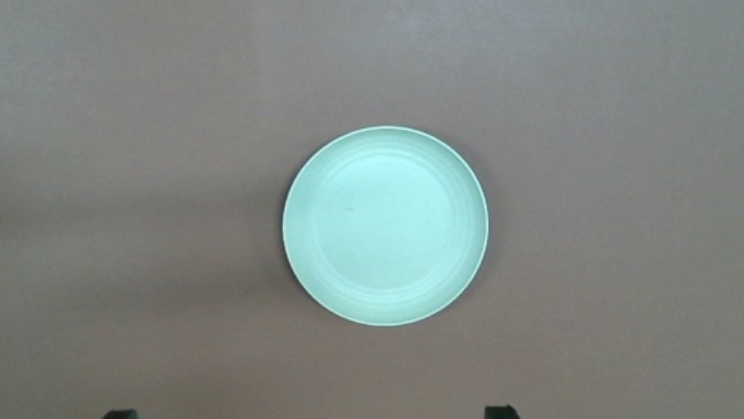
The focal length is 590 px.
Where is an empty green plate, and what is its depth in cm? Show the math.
Pixel: (384, 224)
Edge pixels: (313, 298), (457, 153)
Size in the image = √((457 - 313)² + (298 - 153)²) = 204 px
True size ≈ 22.7 cm
Depth = focal length × true size / size in the image = 590 × 22.7 / 204 = 65.7 cm
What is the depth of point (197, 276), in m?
0.68
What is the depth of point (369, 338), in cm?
69.4
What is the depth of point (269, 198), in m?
0.66
